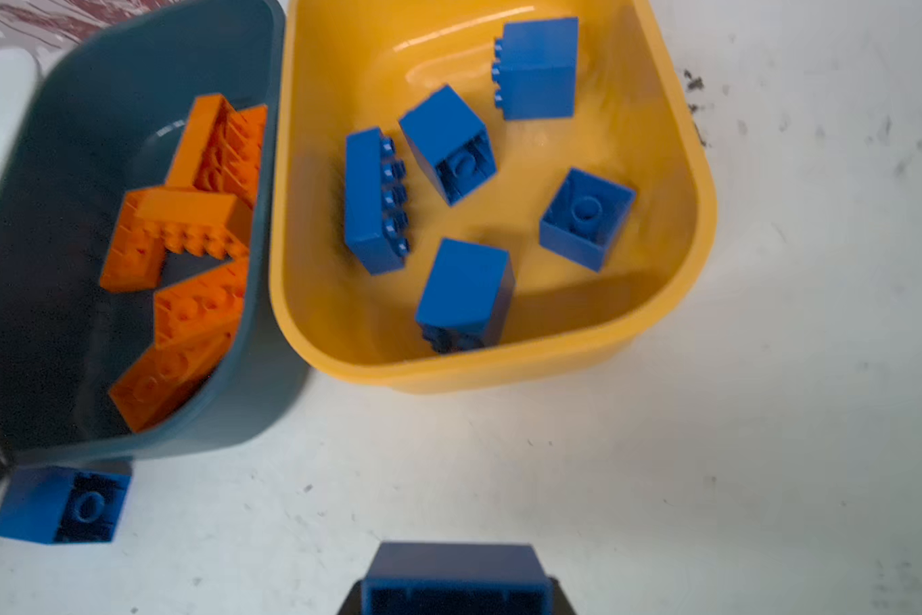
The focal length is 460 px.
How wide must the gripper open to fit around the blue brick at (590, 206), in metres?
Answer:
around 0.032 m
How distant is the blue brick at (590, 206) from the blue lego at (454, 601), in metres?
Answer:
around 0.177 m
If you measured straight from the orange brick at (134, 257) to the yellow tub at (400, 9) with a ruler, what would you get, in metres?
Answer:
around 0.216 m
